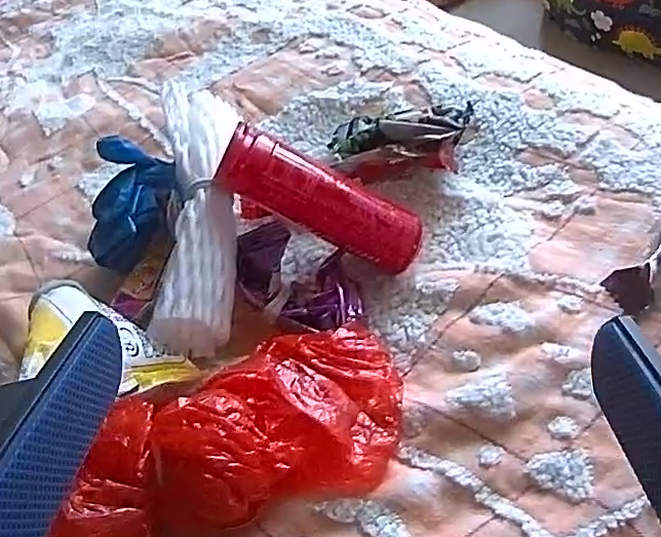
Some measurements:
| nearest to cam (the surface at 470,13|the surface at 381,319) | the surface at 381,319 |
| 3D dist the surface at 470,13 to the surface at 65,126 | 119.8 cm |
| true distance the surface at 479,362 to the surface at 381,319 | 4.8 cm |
| farther target (the surface at 72,510, the surface at 160,5) | the surface at 160,5 |
